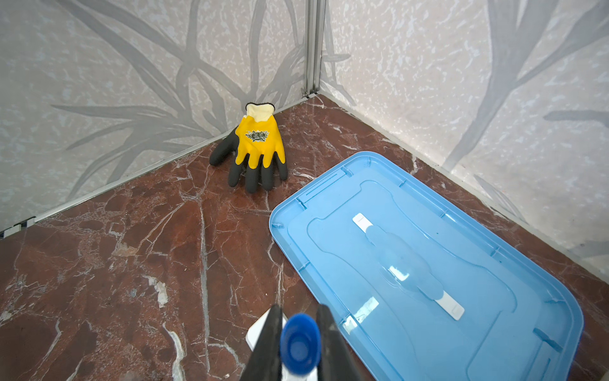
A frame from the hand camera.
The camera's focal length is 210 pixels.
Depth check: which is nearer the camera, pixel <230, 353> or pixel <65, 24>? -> pixel <230, 353>
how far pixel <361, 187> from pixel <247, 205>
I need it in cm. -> 19.6
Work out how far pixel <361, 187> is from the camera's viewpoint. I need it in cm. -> 36.9
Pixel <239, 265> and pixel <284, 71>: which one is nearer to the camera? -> pixel <239, 265>
